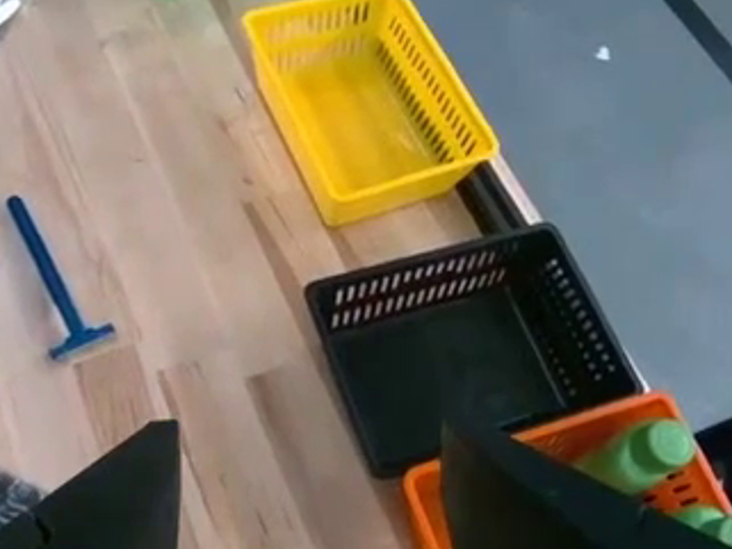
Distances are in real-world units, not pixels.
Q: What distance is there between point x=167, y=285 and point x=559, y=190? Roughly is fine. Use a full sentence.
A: The real-world distance between point x=167, y=285 and point x=559, y=190 is approximately 131 cm.
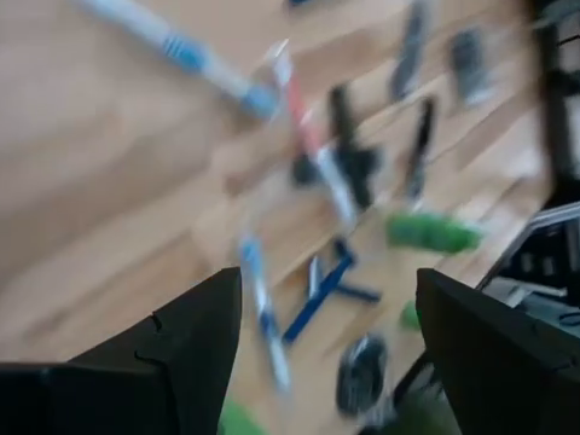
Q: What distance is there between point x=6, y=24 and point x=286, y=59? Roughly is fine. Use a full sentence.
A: The real-world distance between point x=6, y=24 and point x=286, y=59 is approximately 20 cm.
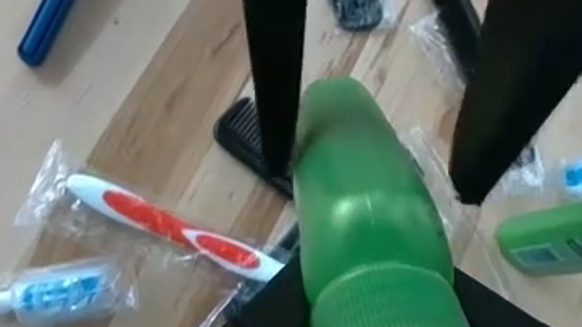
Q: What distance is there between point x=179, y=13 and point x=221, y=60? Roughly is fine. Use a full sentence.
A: The real-world distance between point x=179, y=13 and point x=221, y=60 is approximately 3 cm.
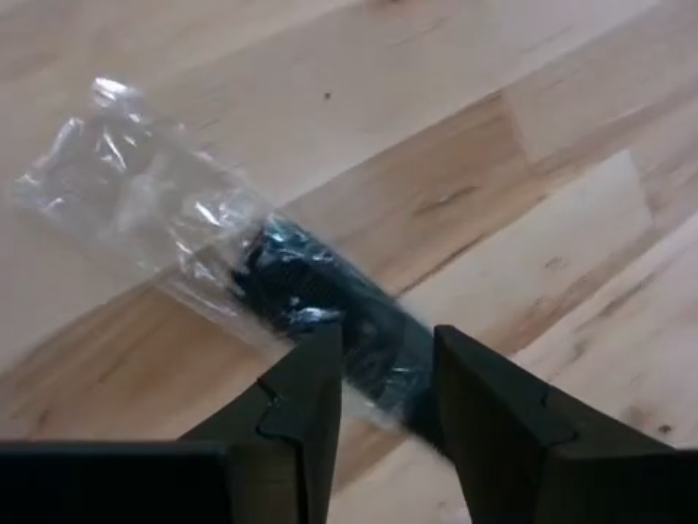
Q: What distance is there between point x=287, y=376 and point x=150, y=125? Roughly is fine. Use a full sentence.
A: The real-world distance between point x=287, y=376 and point x=150, y=125 is approximately 8 cm.
